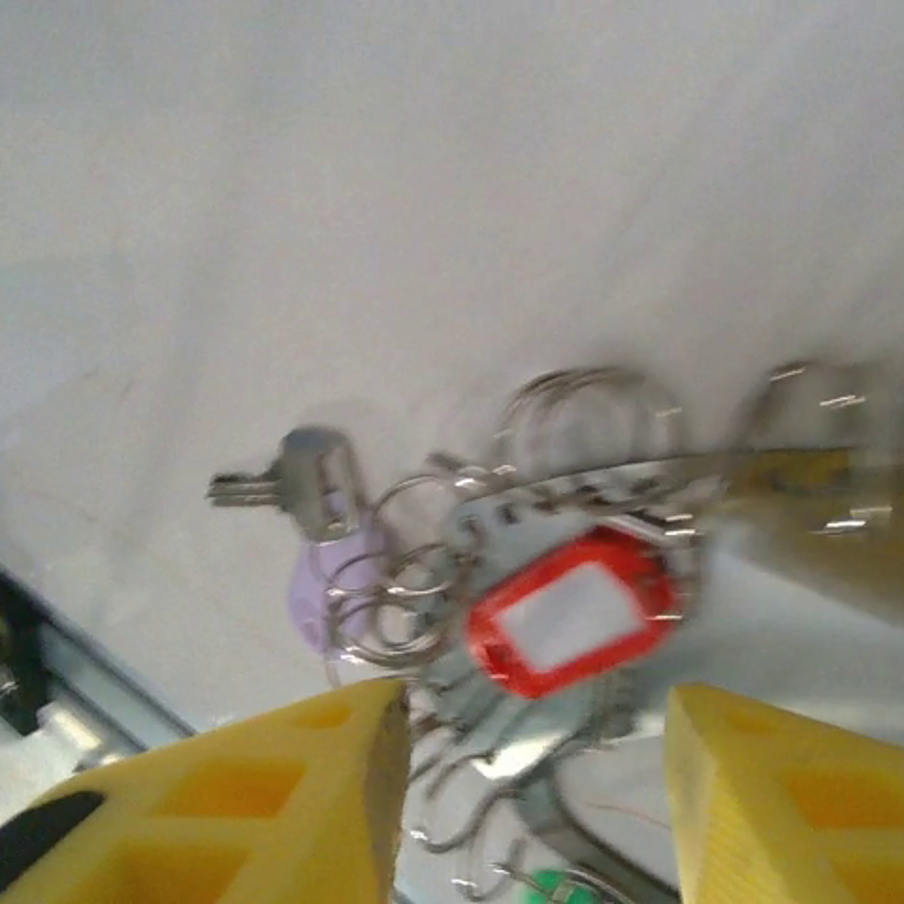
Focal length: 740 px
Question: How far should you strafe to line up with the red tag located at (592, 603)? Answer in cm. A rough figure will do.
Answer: right 1 centimetre

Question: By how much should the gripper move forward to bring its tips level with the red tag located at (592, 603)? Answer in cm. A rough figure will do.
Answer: 3 centimetres

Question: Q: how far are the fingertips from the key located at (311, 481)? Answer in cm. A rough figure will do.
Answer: 9 centimetres

